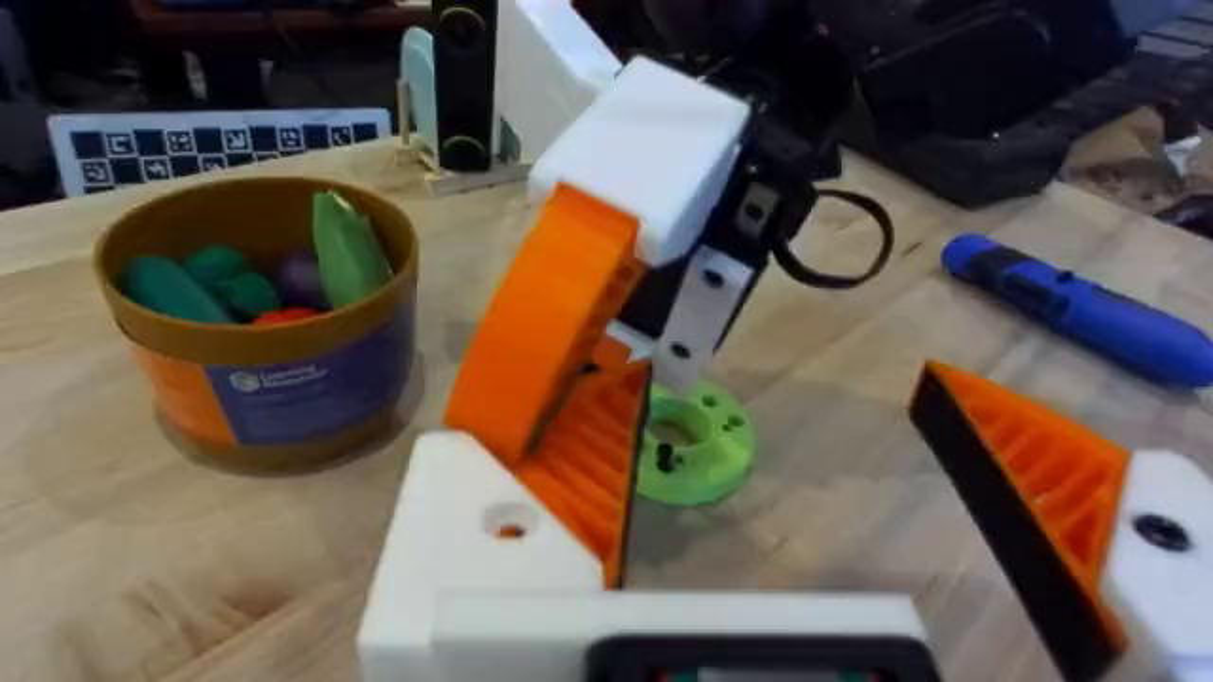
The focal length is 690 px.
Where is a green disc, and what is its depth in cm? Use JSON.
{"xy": [696, 451], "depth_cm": 36.7}
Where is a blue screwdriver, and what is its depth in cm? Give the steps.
Position in the image: (1126, 330)
Opposite edges: (1068, 336), (1094, 283)
Size in pixels = sqrt((1094 - 1068)^2 + (336 - 283)^2) = 59 px
Physical size ≈ 4.3 cm
Depth = focal length * physical size / size in pixels = 690 * 4.3 / 59 = 50.3 cm
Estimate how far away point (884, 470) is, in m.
0.40
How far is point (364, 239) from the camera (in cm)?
36.2
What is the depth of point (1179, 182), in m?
1.26
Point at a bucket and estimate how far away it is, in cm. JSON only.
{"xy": [275, 394], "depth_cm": 30.3}
